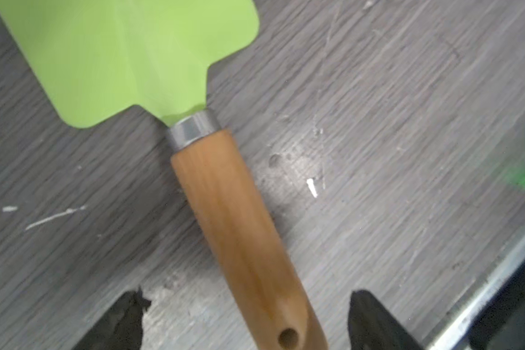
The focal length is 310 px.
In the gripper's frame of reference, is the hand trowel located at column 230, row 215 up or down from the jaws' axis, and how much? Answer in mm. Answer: For the arm to point straight at the hand trowel located at column 230, row 215, its up/down shift in the end effector's frame is 27 mm up.
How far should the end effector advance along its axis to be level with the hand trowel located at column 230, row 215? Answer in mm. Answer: Moving straight along its axis, the tool tip reaches the level of the hand trowel located at column 230, row 215 after 10 mm.
